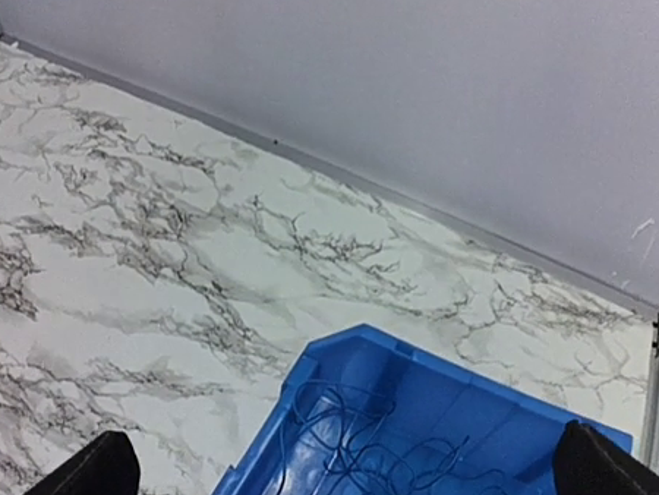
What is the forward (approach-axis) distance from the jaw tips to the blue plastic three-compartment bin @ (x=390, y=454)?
6.9 inches.

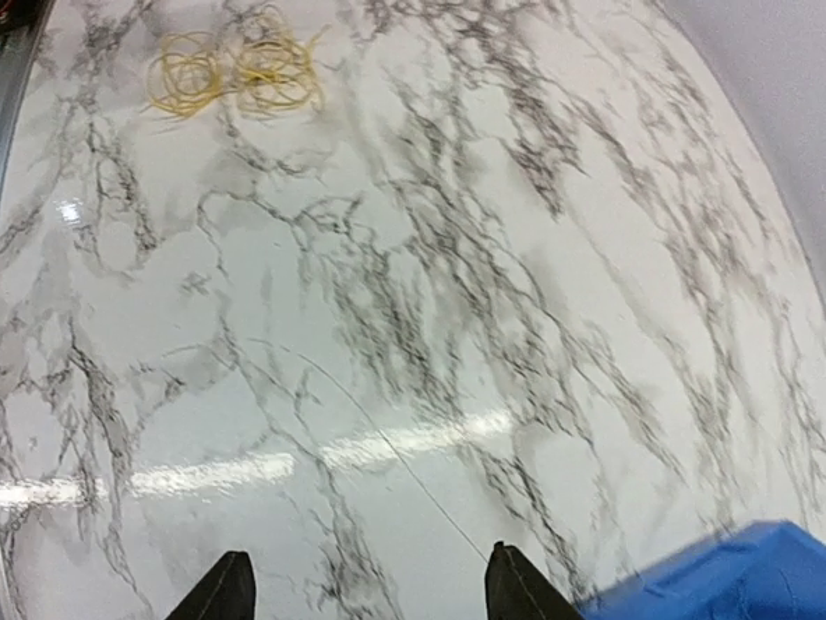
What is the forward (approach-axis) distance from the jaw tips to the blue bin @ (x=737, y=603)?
2.3 inches.

